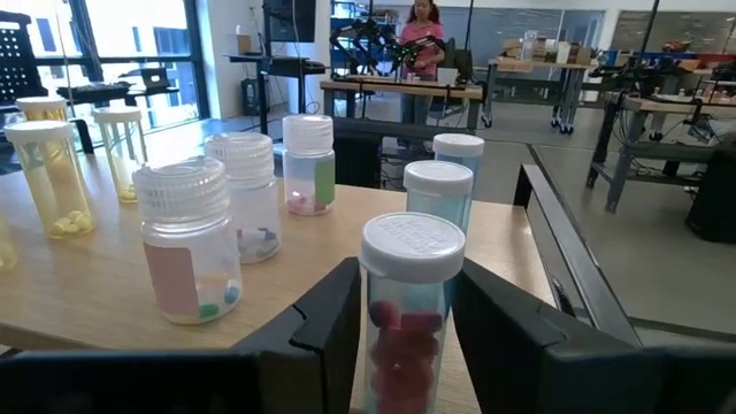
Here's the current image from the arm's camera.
[request] How much approach distance remains between the fingertips and the ribbed white cap at [242, 148]? A rough figure will do.
[reply] approx. 8 centimeters
[request] What planar move lines the claw up with the ribbed white cap at [242, 148], no forward motion? A rough figure will do.
[reply] left by 7 centimeters, up by 2 centimeters
[request] The white-capped yellow bottle at [41, 138] is on the left or the right of the end effector?
[reply] left
[request] What's the z-distance of the white-capped yellow bottle at [41, 138] from the camera? A rough figure will do.
[reply] approx. 18 centimeters
